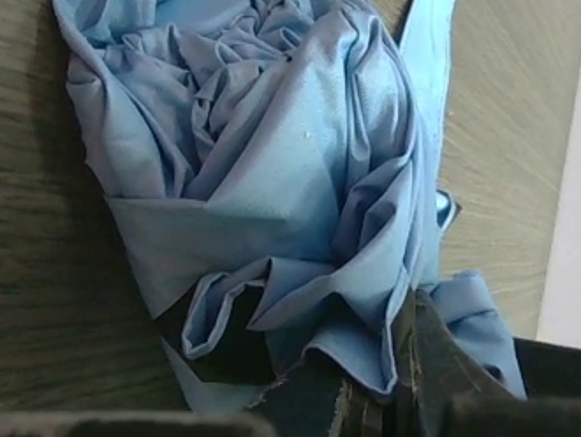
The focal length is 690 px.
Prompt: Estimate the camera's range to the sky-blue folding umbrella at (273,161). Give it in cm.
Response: About 11.2 cm.

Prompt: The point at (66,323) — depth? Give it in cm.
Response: The depth is 12.7 cm.

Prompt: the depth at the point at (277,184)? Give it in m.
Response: 0.114 m.

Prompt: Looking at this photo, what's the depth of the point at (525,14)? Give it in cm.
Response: Roughly 40.2 cm from the viewpoint.

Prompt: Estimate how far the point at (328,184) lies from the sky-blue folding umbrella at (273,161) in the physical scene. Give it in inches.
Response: About 0.4 in.

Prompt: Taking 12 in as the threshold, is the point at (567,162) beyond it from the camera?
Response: Yep

